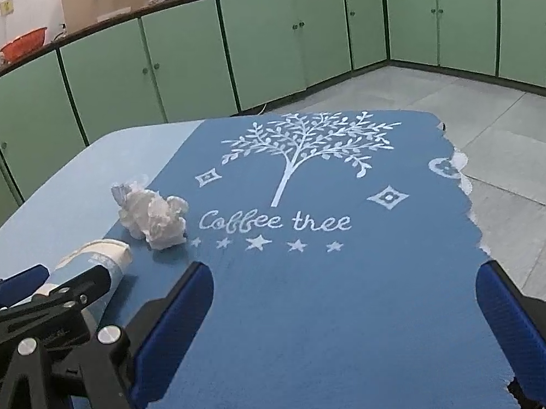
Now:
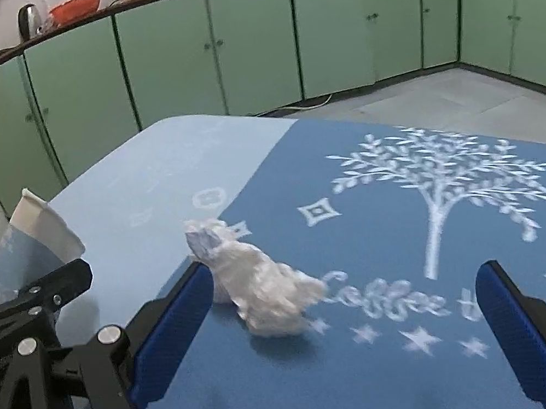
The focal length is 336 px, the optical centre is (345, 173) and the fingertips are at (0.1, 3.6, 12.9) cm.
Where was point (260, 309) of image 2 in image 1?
[151, 225]
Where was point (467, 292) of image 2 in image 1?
[299, 213]
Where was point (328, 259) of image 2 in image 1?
[209, 204]
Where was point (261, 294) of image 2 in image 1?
[151, 214]
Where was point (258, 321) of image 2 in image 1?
[152, 235]
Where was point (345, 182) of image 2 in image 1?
[230, 157]
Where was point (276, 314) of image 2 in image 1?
[159, 225]
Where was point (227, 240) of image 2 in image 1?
[135, 188]
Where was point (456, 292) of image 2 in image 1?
[292, 214]
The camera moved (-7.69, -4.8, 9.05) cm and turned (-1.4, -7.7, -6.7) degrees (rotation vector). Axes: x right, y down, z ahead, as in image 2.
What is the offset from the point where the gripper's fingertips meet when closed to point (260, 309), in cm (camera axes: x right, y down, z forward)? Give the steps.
In image 1: (151, 225)
Lens distortion: significant, but it mostly cancels in the depth
Without the rotation = (151, 225) rotated by (1.4, 7.7, 6.7) degrees = (204, 195)
Shift in y = 195 - 309 = -114 px
Pixels from centre = 195 - 173 = 22 px
Depth = (focal length * move down - pixels from centre * move ahead) / shift = (336 * (-4.8) - 22 * 9.05) / (-114) = (-1612.8 - 199.1) / (-114) = -1811.9 / (-114) = 15.9 cm
Right of the camera: about -4.4 cm
Down from the camera: about 7.0 cm
Offset = (right, down, depth) - fingertips = (-4.4, 7.0, 15.9) - (0.1, 3.6, 12.9) = (-4.5, 3.4, 3.0) cm
Would closing now pinch that exact spot? no
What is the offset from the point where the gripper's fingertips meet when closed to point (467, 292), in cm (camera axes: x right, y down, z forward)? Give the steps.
In image 1: (299, 213)
Lens distortion: too large to triangulate
Estimated depth: about 18.2 cm
Right of the camera: about 7.3 cm
Down from the camera: about 7.1 cm
Offset = (right, down, depth) - fingertips = (7.3, 7.1, 18.2) - (0.1, 3.6, 12.9) = (7.2, 3.5, 5.3) cm
Would closing now pinch that exact spot? no
